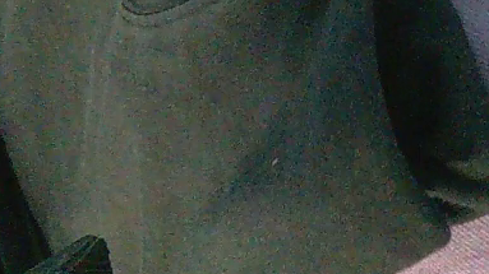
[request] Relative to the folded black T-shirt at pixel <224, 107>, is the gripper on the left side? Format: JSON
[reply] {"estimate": false}
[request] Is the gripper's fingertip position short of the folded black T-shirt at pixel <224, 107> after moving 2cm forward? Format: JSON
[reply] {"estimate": true}
